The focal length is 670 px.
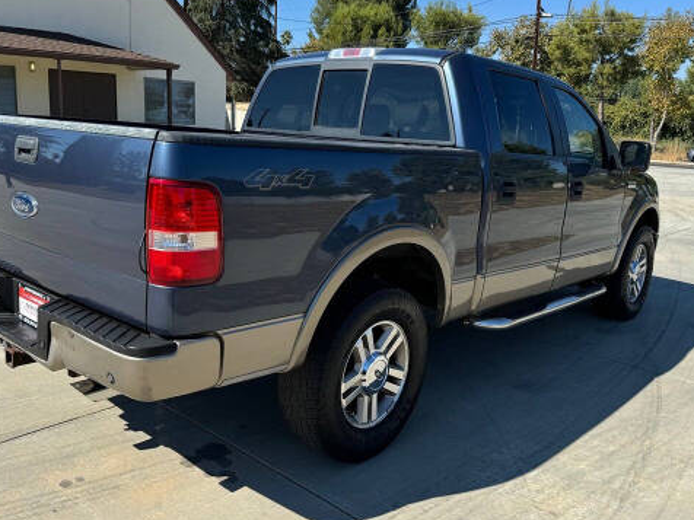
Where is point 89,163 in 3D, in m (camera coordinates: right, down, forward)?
(-1.02, -0.38, 2.59)

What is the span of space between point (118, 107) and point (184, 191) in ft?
65.4

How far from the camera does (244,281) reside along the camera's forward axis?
8.32 feet

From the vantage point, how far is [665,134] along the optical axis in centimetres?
4532

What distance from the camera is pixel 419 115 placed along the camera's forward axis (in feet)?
13.0

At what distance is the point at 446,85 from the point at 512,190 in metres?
0.73

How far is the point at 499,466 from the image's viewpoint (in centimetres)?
338

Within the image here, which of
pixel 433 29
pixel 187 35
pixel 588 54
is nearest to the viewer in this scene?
pixel 187 35

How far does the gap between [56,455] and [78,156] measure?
4.97ft

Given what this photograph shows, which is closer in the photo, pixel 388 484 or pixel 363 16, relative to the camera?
pixel 388 484

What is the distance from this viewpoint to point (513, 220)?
4032 mm

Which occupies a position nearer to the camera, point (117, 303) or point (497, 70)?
point (117, 303)

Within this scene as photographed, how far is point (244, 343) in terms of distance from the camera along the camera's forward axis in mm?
2601

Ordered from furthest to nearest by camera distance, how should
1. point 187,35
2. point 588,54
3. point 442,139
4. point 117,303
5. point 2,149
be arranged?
point 588,54, point 187,35, point 442,139, point 2,149, point 117,303

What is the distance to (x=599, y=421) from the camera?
397 centimetres

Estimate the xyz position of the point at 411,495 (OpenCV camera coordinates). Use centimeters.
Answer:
(29, 108, 308)

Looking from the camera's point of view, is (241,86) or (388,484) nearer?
(388,484)

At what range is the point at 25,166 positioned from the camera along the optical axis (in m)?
2.92

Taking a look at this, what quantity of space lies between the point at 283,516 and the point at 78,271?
136 centimetres

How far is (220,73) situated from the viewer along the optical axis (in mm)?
23593

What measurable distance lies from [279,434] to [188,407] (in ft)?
2.02

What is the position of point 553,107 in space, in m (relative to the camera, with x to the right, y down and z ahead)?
(1.42, -1.06, 4.64)

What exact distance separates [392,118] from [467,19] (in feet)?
185
